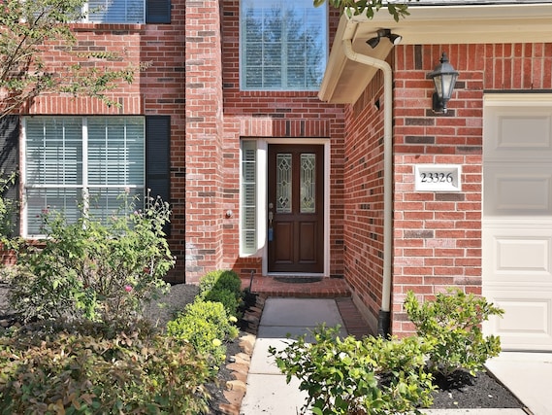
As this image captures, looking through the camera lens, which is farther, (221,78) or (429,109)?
(221,78)

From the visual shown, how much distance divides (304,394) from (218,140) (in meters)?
4.04

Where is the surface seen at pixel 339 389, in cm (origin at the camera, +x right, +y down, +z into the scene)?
(29, 85, 192)

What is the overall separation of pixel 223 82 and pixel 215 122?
1.04 m

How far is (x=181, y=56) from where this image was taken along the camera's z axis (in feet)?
20.4

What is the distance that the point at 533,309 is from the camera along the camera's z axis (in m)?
3.63

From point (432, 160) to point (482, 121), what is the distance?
54cm

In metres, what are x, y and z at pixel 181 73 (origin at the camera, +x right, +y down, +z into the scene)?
(-1.41, -2.01, 6.21)

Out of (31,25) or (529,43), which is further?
(31,25)

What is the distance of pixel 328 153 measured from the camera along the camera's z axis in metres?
6.60

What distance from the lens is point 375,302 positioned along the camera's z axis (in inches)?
160

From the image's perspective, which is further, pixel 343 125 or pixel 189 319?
pixel 343 125

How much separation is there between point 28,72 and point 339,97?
4.52 metres

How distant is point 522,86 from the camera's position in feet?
11.5

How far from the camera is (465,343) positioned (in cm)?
290

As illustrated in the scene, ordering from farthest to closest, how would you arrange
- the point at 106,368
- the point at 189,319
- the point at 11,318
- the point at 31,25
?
the point at 31,25 → the point at 11,318 → the point at 189,319 → the point at 106,368

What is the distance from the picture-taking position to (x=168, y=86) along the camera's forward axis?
621cm

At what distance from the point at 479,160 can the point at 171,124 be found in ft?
14.3

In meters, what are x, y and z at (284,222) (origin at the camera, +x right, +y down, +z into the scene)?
(0.15, 0.24, 6.82)

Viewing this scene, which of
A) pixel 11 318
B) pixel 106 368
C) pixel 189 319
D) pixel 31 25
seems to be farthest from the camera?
pixel 31 25

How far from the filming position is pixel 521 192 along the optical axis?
3.63 meters

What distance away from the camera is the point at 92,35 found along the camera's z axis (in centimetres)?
617

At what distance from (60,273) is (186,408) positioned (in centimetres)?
208
